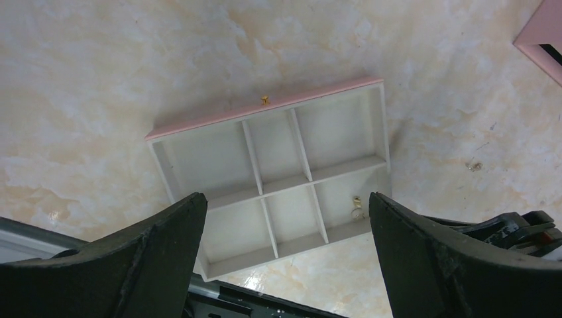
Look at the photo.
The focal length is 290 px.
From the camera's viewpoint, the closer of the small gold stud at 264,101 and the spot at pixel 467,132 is the small gold stud at 264,101.
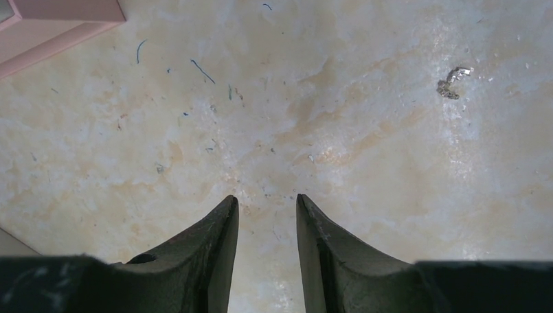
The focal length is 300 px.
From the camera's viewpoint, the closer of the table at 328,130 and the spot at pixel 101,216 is the table at 328,130.
